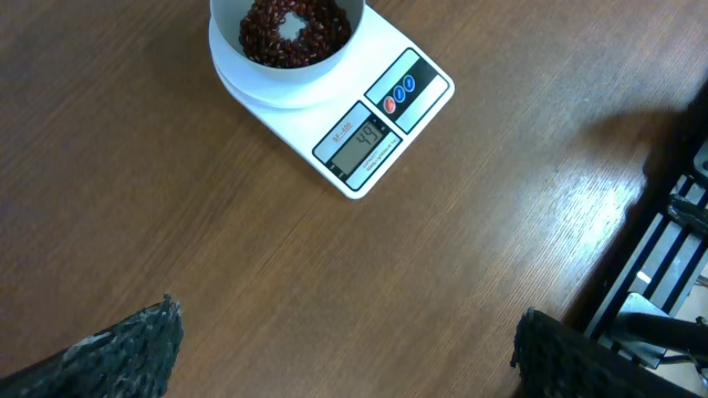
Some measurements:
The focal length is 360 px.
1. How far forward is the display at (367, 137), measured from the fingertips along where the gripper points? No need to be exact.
That'd be 25 centimeters.
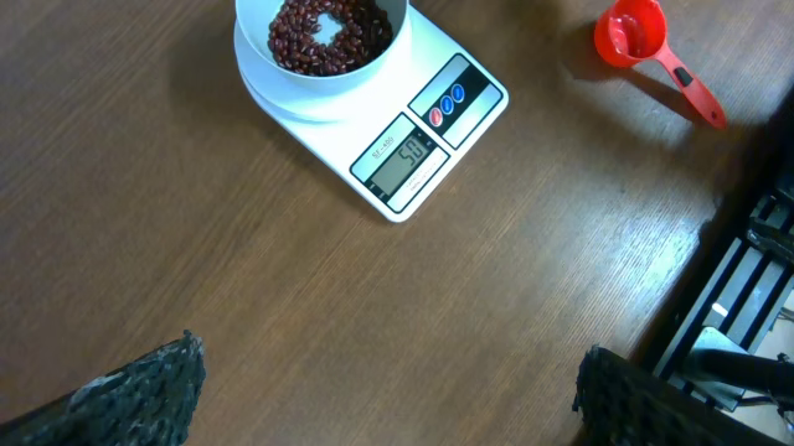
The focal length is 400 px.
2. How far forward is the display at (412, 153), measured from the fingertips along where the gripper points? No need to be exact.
That'd be 25 centimeters.
